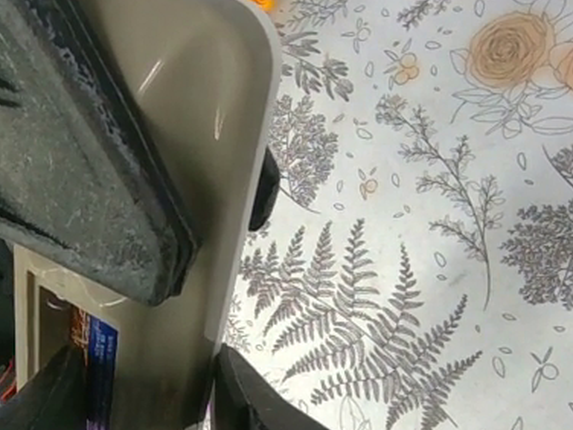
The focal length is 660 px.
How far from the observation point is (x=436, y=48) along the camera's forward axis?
0.387m

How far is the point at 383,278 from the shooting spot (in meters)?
0.367

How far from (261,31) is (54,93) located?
31mm

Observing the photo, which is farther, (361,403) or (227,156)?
(361,403)

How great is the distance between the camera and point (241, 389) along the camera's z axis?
0.112 meters

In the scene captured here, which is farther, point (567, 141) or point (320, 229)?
point (320, 229)

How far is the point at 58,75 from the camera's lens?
0.291 ft

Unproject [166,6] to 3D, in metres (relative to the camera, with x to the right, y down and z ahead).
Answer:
(-0.017, -0.029, 0.095)

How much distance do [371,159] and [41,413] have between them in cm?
31.4

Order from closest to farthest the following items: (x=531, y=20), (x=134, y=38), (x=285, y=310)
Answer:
(x=134, y=38) < (x=531, y=20) < (x=285, y=310)

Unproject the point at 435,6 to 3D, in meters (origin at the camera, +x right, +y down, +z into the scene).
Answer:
(0.078, -0.112, 0.393)

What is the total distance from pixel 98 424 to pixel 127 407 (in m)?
0.010

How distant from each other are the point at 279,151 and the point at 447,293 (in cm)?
13.9

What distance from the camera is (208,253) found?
10.9 cm

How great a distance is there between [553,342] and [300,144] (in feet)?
0.591

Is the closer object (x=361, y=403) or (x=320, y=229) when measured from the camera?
(x=361, y=403)

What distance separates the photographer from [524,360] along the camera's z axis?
320 mm

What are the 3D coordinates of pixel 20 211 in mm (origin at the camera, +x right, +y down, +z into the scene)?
(-42, -1, 101)

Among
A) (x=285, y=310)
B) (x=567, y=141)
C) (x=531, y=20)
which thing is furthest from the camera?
(x=285, y=310)

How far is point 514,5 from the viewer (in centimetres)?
36.9

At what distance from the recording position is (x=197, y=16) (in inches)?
3.70

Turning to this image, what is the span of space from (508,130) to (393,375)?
0.133m

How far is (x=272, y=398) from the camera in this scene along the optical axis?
107mm
